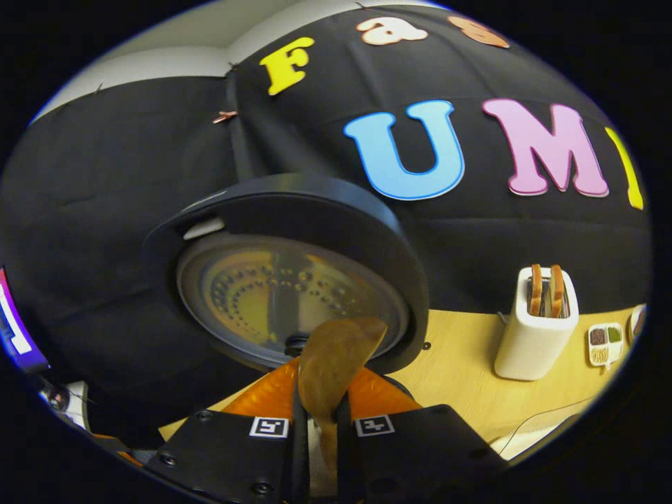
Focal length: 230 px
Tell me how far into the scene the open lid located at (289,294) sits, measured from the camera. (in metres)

approximately 0.153 meters

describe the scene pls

A gripper with orange fingers is in front of a round dark lid with a shiny inner plate, with a white toaster on a wooden table and colorful letters on a black cloth backdrop.

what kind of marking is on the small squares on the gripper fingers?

black and white fiducial tags

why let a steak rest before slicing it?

Resting helps the meat hold on to more of its juices when you cut it.

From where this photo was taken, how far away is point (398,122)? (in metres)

approximately 0.495 meters

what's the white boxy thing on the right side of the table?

a toaster

